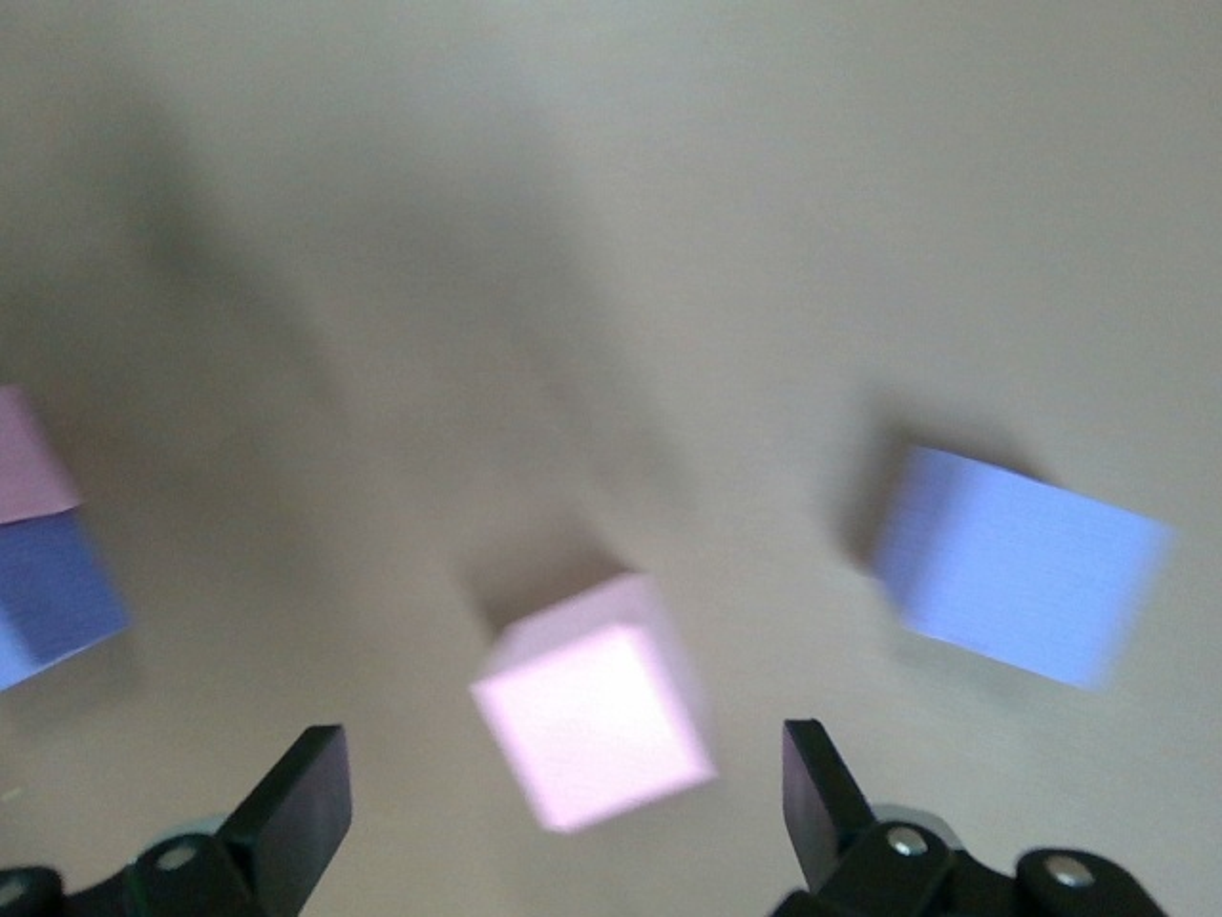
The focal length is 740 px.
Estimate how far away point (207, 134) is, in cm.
30.5
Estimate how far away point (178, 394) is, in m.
0.320
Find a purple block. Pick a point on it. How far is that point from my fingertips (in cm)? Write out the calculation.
Where the fingertips would meet: pixel (566, 730), depth ≈ 16.4 cm
Purple block: pixel (1022, 566), depth ≈ 23.7 cm
Forward = object depth - fingertip depth = 23.7 - 16.4 = 7.3 cm
Right of the fingertips ≈ 14.2 cm
Down from the fingertips ≈ -2.6 cm
Straight-line distance = √(forward² + right² + down²) = √(7.3² + 14.2² + (-2.6)²) = 16.2 cm
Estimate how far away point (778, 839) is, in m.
0.319
